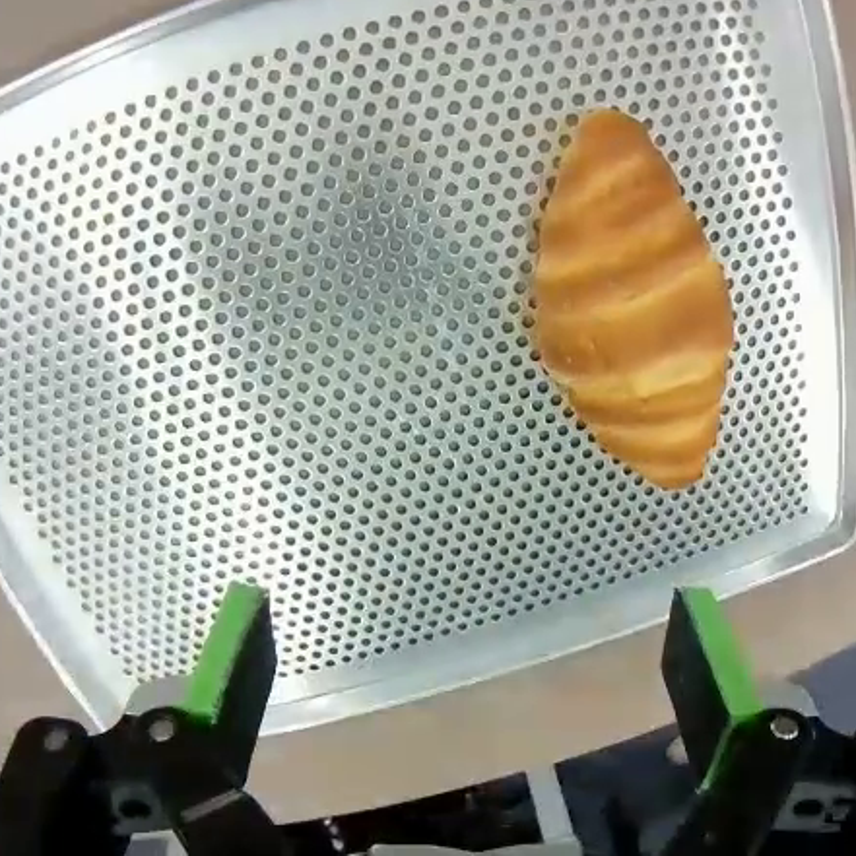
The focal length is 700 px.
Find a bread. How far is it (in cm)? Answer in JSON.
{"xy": [633, 296], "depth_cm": 22.3}
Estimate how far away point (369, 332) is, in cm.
25.9
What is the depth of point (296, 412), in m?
0.27
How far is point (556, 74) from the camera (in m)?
0.23
